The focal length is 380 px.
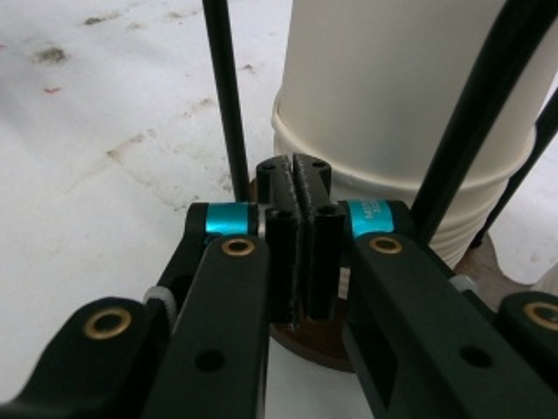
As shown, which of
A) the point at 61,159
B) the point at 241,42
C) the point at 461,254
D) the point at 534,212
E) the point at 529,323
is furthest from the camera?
the point at 241,42

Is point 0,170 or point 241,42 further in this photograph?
point 241,42

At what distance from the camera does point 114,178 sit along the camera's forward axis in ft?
0.639

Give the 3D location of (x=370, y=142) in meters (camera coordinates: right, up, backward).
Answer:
(0.023, 0.017, -0.097)

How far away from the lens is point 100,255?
0.162 meters

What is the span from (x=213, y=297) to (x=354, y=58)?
0.205 ft

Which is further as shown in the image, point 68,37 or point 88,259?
point 68,37

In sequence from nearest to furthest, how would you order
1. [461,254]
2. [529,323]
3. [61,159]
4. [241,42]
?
[529,323] < [461,254] < [61,159] < [241,42]

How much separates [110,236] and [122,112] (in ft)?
0.333

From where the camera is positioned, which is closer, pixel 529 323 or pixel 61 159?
pixel 529 323

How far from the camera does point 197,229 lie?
0.079 meters

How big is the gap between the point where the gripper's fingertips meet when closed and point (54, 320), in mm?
102

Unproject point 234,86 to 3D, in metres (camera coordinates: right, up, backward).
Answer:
(-0.014, 0.037, -0.114)

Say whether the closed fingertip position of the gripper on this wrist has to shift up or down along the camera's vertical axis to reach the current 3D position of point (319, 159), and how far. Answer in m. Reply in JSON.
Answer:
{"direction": "up", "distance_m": 0.019}

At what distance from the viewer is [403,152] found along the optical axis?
0.315 feet

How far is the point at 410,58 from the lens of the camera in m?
0.081

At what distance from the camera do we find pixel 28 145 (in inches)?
8.42

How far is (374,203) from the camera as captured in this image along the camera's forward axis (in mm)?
78

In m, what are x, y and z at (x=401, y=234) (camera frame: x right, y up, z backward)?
(0.023, -0.005, -0.074)

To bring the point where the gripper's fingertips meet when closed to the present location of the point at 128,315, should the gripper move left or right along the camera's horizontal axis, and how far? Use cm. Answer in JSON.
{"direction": "left", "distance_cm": 2.4}

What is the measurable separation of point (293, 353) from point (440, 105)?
9.4cm

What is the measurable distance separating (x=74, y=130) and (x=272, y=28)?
0.184 m

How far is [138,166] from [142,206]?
3.1cm

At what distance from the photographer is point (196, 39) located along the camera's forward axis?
0.306 m

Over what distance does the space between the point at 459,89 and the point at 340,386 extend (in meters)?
0.098

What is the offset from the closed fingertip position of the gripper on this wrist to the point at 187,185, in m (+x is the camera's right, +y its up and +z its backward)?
(-0.050, 0.018, -0.079)

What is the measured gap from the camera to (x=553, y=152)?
0.210 m
